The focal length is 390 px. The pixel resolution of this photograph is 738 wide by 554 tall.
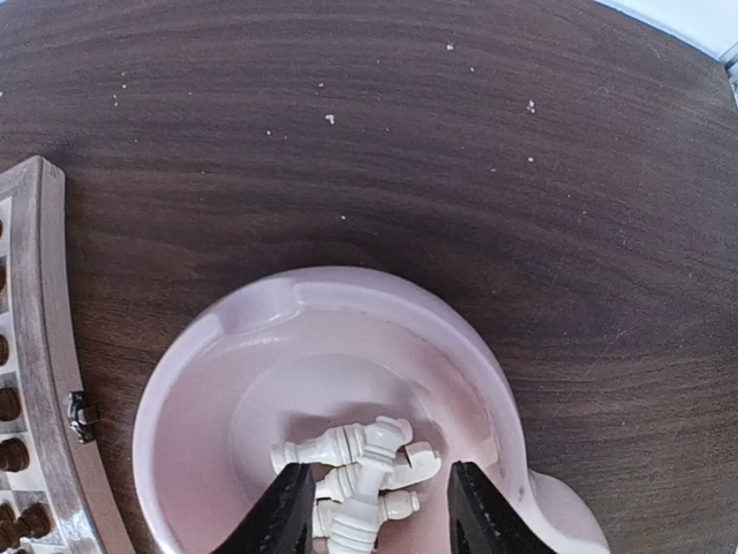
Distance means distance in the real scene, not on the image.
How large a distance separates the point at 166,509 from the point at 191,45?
0.24 meters

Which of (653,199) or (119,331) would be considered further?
(653,199)

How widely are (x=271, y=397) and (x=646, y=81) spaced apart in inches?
12.18

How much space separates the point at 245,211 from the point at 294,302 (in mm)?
75

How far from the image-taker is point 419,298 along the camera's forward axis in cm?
12.9

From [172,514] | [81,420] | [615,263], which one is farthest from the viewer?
[615,263]

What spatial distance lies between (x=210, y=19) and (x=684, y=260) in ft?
1.09

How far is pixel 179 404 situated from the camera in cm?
11.9

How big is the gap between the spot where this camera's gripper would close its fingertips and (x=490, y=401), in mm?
46

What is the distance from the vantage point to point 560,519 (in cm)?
12.0

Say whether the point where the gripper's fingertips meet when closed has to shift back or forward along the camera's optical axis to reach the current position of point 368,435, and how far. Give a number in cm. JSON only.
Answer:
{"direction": "forward", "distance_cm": 5.7}

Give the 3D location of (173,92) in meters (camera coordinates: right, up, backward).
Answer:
(-0.116, 0.104, -0.188)

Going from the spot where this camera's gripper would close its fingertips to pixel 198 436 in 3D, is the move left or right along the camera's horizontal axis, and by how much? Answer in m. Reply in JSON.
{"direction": "left", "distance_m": 0.068}

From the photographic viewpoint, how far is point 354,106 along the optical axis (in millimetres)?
191

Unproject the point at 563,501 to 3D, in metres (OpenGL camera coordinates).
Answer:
(0.083, -0.100, -0.138)

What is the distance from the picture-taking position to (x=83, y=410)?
0.14 m

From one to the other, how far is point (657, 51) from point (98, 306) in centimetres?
41.8

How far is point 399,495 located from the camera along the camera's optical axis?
146 mm

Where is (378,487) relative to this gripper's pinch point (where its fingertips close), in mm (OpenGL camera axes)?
(0, -33, -53)

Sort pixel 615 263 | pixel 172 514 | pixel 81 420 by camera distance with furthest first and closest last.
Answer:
pixel 615 263 → pixel 81 420 → pixel 172 514

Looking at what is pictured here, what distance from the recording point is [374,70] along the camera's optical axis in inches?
7.70

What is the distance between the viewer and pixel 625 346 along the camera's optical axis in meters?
0.17

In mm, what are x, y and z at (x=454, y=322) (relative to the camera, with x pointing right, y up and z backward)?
(26, -16, -125)

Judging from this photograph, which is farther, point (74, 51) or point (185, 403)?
point (74, 51)

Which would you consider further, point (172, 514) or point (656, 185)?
point (656, 185)

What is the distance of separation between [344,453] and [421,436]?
3.3cm

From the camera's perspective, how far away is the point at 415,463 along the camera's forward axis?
14.8cm
